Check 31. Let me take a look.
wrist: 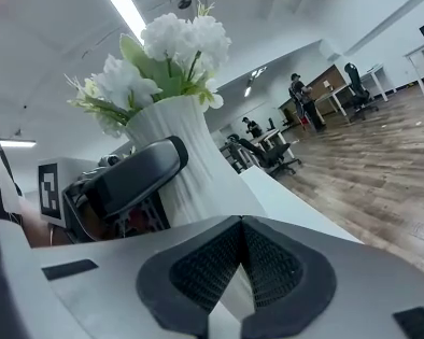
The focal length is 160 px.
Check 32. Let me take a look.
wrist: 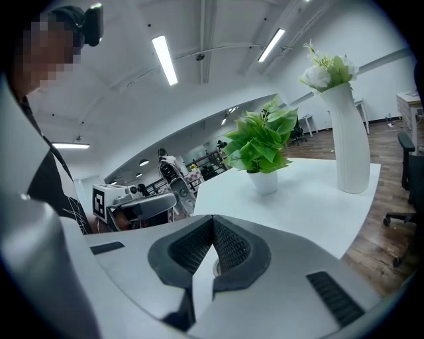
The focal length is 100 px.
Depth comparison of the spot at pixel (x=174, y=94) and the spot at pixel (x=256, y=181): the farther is the spot at pixel (x=174, y=94).
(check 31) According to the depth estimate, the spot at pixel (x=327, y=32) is 2.44 meters from the camera.
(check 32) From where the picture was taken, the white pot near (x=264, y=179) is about 0.31 meters away.
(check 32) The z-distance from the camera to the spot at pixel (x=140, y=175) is 4.32 meters.
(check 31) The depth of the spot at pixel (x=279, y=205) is 0.36 meters.
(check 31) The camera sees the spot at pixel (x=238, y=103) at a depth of 4.40 meters.
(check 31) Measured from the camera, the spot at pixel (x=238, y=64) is 3.10 meters away.
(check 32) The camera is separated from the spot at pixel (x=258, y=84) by 3.12 meters.
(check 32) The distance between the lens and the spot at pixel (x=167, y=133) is 3.18 meters.
